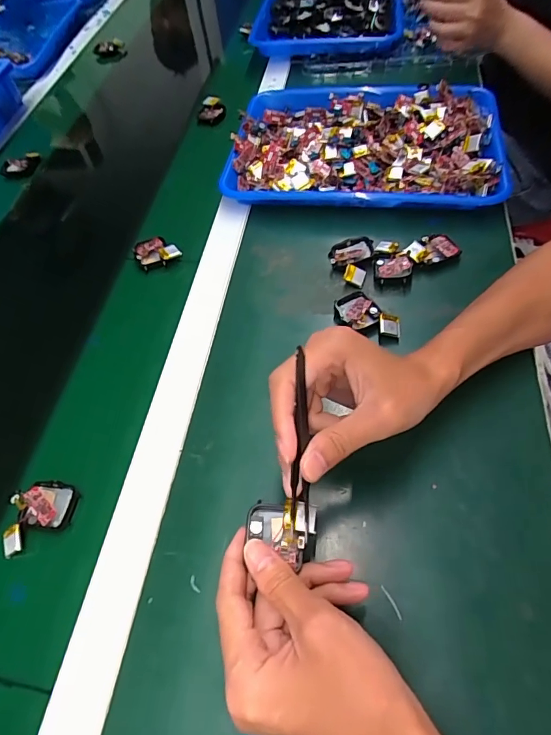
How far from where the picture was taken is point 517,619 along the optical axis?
0.937 ft

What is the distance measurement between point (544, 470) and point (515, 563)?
7.7cm

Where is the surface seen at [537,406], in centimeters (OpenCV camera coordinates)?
(21.5, 3.2, 36.1)

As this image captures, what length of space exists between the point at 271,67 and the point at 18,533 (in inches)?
30.48

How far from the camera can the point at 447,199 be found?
48.2 cm

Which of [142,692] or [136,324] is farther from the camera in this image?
[136,324]

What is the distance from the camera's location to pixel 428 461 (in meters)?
0.344

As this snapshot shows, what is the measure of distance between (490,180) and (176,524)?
1.560ft

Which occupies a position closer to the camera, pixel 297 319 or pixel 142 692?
pixel 142 692

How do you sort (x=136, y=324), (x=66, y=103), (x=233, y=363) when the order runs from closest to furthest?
(x=233, y=363)
(x=136, y=324)
(x=66, y=103)

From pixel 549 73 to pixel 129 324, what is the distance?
0.746 m

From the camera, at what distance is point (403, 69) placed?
2.271 ft

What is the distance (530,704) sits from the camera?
10.57 inches

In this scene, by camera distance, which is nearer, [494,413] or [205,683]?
[205,683]

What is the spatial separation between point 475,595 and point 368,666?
0.389ft

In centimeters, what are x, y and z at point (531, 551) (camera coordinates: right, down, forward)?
(17.9, 12.9, 30.9)

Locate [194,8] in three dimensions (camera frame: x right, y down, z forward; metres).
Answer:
(-0.263, -1.164, 1.427)

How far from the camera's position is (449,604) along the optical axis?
295mm

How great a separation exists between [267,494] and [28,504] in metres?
0.190

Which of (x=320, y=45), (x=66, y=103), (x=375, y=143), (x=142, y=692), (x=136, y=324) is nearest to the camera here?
(x=142, y=692)

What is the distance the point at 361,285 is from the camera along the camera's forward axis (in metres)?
0.454

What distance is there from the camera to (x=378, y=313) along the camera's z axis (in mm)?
427

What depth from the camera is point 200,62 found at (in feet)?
5.438
